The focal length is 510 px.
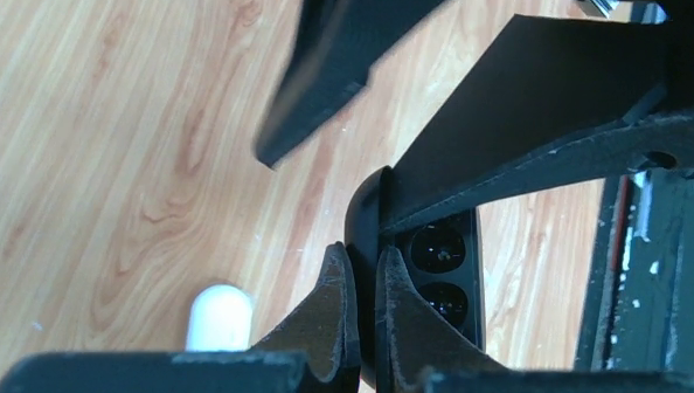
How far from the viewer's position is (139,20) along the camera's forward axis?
15.13 inches

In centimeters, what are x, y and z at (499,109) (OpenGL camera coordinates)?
(3.8, 2.2, -12.5)

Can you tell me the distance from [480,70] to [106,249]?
0.299 meters

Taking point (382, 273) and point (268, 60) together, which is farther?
point (268, 60)

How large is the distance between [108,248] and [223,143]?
108 mm

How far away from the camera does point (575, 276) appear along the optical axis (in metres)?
0.450

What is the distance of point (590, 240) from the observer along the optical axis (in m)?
0.462

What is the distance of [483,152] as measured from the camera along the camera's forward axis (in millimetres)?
122

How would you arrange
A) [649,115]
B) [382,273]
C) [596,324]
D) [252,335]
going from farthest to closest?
[596,324] > [252,335] > [382,273] > [649,115]

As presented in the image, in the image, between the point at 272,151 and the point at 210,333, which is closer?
the point at 272,151

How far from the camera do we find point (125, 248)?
0.355m

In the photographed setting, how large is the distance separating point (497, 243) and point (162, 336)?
0.902ft

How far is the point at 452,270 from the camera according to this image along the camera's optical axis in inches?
5.84

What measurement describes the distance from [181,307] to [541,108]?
0.308m

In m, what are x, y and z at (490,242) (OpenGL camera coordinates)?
(0.124, -0.040, -0.432)

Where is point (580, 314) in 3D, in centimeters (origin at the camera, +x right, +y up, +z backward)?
(21.1, -10.6, -44.4)

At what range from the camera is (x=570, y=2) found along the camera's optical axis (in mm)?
501

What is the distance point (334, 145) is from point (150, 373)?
0.378 metres

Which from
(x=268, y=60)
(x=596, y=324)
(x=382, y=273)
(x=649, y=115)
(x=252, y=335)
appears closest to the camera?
(x=649, y=115)

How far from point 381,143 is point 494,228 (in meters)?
0.125

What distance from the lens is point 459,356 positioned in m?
0.075

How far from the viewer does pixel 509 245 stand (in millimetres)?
437

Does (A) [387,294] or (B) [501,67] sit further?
(B) [501,67]
